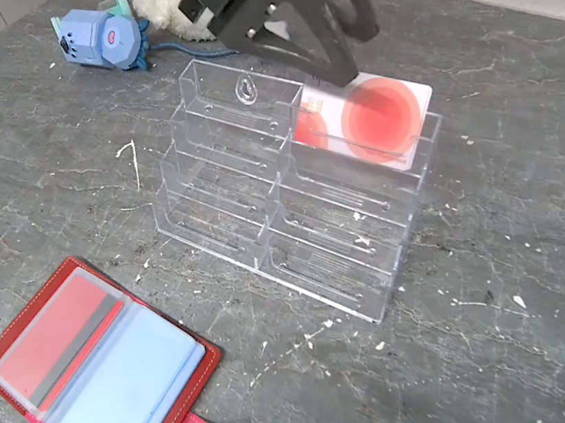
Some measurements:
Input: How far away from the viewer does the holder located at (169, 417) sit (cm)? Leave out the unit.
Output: 30.3
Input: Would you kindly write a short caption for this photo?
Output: A dark gripper reaches over a clear tiered rack on a worn grey surface.
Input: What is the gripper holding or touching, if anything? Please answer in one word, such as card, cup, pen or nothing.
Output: Card
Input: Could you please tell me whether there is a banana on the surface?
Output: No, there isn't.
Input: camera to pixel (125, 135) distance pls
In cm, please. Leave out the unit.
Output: 47.4
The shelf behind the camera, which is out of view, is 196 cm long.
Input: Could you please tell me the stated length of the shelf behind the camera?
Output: The shelf behind the camera is stated to be 196 cm long.
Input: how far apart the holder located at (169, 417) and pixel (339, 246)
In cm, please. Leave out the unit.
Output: 17.2
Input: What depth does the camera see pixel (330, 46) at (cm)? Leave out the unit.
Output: 26.0
